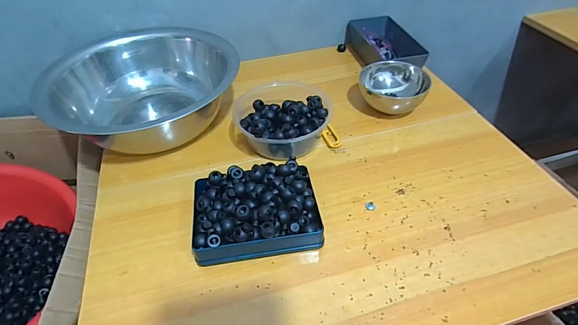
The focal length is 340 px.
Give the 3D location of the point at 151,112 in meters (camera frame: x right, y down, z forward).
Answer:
(-0.243, -0.088, 0.592)

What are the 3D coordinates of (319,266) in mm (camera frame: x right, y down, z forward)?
(34, 117, 373)

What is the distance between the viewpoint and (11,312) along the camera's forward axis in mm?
497

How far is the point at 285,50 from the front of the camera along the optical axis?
2.349ft

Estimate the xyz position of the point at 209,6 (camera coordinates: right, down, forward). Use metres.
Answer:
(-0.145, -0.284, 0.615)

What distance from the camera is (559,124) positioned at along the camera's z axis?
3.850ft

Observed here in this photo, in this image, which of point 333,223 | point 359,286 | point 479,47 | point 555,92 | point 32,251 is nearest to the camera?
point 359,286

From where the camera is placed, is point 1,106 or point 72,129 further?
point 1,106

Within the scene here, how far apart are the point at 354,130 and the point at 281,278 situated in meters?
0.273

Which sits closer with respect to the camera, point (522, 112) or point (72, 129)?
point (72, 129)

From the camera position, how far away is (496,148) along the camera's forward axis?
1.632 ft

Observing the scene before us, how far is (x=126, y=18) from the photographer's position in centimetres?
58.7

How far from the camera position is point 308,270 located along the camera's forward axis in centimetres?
37.0

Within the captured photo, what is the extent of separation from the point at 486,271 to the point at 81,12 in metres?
0.700

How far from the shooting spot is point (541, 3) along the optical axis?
2.680 ft

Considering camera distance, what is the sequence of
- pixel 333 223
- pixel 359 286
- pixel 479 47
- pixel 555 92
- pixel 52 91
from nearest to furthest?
pixel 359 286, pixel 333 223, pixel 52 91, pixel 479 47, pixel 555 92

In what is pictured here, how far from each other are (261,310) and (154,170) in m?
0.269

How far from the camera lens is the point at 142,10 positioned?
588mm

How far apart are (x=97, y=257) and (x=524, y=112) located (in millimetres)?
1277

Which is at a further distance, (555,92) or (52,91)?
(555,92)

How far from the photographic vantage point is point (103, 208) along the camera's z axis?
445 millimetres

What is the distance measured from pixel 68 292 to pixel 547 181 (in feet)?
2.092

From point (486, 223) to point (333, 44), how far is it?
48.2cm
